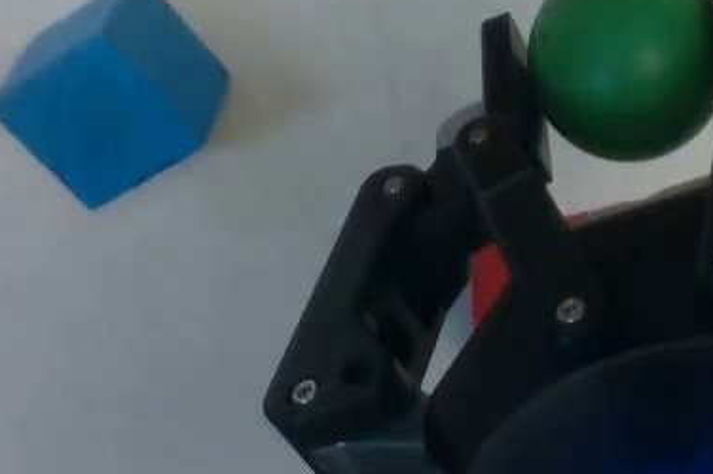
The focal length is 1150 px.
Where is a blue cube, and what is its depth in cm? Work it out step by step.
Location: (112, 95)
Edges: (40, 160), (189, 28)
Size in pixels = √((189 − 40)² + (160 − 28)²) = 199 px
Physical size ≈ 6.7 cm
Distance from the camera = focal length × physical size ÷ size in pixels = 1150 × 6.7 ÷ 199 = 38.7 cm
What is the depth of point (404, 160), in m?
0.439
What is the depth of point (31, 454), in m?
0.527
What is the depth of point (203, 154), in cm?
43.8
